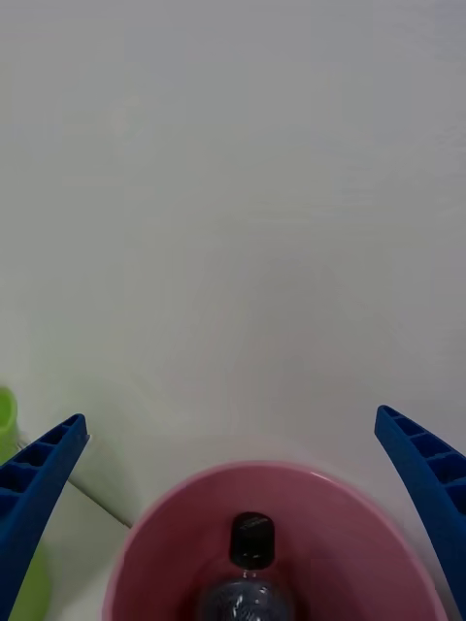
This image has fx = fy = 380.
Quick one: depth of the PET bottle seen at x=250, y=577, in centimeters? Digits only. 29.4
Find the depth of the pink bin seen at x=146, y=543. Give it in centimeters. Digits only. 22.8
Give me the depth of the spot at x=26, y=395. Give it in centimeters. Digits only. 51.9
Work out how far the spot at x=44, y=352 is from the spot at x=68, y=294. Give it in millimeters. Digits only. 114
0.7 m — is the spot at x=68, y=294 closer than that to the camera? yep
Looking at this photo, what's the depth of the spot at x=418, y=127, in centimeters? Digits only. 16.9
